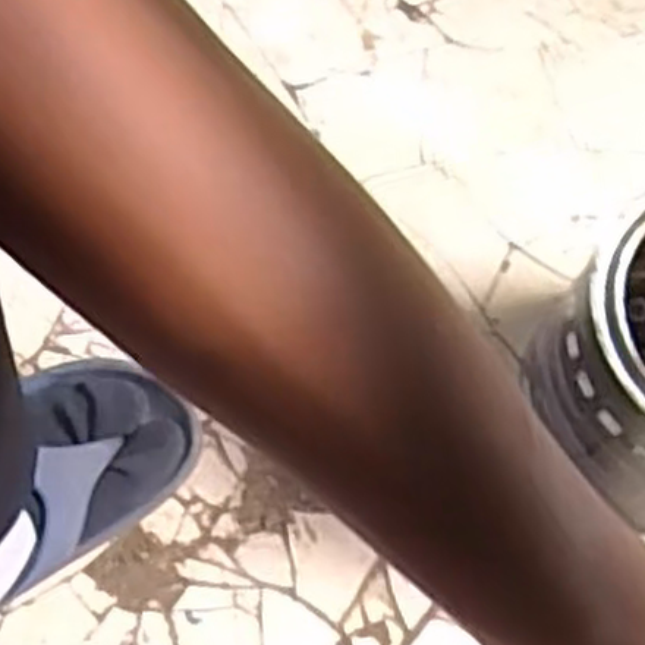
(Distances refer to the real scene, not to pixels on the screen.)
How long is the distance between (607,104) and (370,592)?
0.353 m

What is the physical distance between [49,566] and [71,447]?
0.206ft

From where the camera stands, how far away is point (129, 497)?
59.1 centimetres

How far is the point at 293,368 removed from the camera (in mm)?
216

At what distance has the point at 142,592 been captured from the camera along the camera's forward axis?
2.014ft

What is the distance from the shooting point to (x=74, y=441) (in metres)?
0.583

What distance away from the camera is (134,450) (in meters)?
0.592

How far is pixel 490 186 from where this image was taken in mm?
716

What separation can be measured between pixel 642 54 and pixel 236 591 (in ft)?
1.449

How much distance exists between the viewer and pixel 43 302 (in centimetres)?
63.1

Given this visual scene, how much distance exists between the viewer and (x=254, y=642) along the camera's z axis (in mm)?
612

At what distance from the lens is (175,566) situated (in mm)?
622

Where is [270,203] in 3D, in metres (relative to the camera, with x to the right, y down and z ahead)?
(-0.010, -0.023, 0.211)

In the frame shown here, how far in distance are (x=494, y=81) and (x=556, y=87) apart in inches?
1.60

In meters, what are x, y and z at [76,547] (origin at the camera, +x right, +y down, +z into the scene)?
(-0.132, 0.120, 0.587)

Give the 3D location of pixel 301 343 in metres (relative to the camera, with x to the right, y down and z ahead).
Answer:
(-0.005, 0.004, 0.216)
